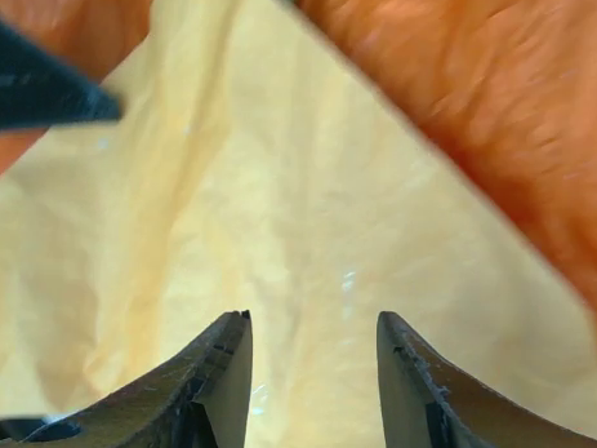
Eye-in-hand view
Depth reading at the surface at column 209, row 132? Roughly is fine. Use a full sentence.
The distance between the lens and the surface at column 209, row 132 is 10 in.
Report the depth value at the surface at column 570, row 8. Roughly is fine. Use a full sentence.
The estimated depth of the surface at column 570, row 8 from the camera is 8 in.
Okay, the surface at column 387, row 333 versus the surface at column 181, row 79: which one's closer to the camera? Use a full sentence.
Between the surface at column 387, row 333 and the surface at column 181, row 79, the one more in the foreground is the surface at column 387, row 333.
